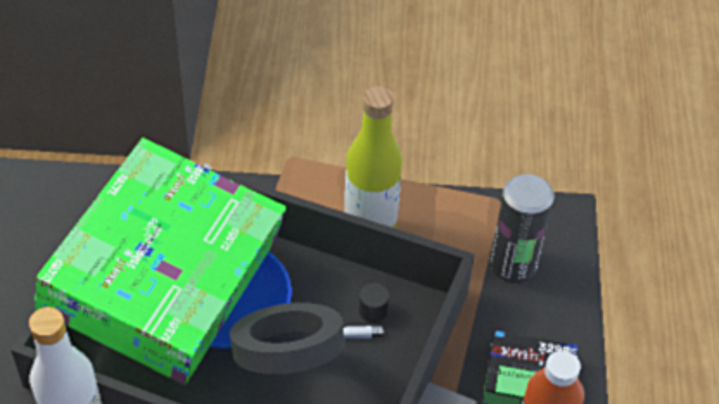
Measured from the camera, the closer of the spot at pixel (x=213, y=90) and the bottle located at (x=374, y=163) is the bottle located at (x=374, y=163).
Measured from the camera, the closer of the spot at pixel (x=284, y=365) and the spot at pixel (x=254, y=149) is the spot at pixel (x=284, y=365).
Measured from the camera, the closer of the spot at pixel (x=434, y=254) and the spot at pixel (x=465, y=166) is the spot at pixel (x=434, y=254).
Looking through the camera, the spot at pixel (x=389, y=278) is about 4.9 feet away.
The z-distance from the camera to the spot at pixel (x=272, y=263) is 4.7 feet.
